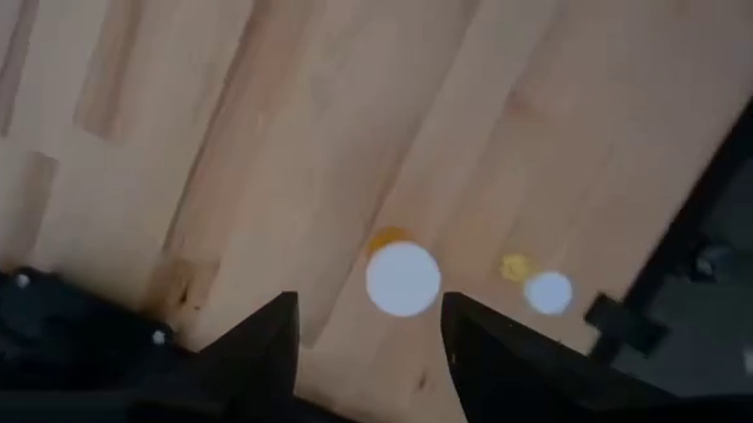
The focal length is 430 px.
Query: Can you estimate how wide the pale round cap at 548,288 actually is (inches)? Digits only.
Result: 1.1
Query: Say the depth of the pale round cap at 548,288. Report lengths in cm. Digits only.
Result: 25.6
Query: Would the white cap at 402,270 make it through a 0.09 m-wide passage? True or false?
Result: true
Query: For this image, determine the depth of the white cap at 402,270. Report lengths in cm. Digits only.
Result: 25.1
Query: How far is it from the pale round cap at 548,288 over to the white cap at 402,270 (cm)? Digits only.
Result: 9.0
